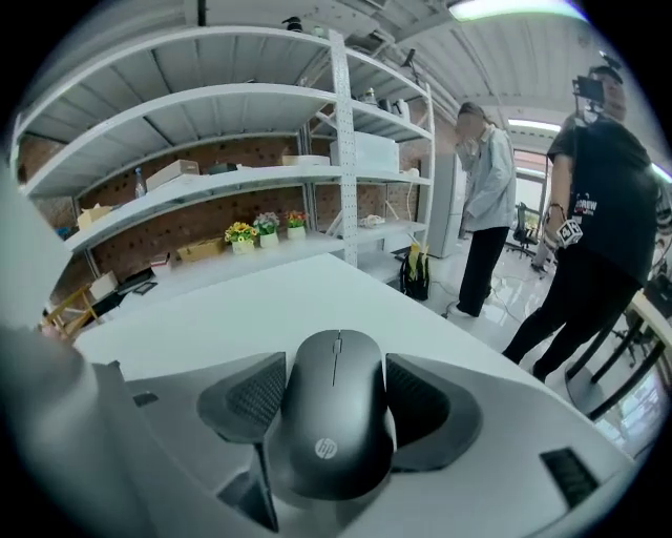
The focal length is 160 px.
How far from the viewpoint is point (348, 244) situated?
99.1 cm

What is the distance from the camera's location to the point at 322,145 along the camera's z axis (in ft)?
4.014

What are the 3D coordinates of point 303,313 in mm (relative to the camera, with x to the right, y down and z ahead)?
(-30, 40, 167)

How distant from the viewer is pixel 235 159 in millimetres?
965

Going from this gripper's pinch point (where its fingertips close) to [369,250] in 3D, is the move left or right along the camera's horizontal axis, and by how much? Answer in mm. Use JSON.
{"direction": "right", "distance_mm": 477}

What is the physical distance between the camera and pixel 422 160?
1878mm

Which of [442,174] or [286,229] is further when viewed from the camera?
[442,174]

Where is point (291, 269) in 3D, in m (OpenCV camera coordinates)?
(-0.070, -0.012, 0.270)

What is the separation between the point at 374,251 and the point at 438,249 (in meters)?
1.105

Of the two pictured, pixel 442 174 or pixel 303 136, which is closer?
pixel 303 136

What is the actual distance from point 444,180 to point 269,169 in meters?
2.287

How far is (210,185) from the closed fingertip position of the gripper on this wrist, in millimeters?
774

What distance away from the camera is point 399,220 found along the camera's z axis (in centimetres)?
162.2

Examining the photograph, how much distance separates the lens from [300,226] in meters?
1.063

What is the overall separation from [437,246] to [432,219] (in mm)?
420

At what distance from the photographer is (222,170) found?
0.604 m

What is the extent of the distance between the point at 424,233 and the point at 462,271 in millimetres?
978

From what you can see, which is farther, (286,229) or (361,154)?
(286,229)

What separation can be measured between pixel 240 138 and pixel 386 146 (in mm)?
1096

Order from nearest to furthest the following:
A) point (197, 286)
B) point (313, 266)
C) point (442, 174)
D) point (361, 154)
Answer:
point (313, 266) < point (197, 286) < point (361, 154) < point (442, 174)

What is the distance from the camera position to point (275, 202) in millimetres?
1266

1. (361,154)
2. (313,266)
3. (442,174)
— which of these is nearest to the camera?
(313,266)

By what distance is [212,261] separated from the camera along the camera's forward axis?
0.853 metres

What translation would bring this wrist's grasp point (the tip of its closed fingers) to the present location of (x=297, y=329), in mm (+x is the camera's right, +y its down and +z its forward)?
(-26, -2, 41)

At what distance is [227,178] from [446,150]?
151.75 inches

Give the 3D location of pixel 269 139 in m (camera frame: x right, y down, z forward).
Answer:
(-0.509, -1.112, 1.011)
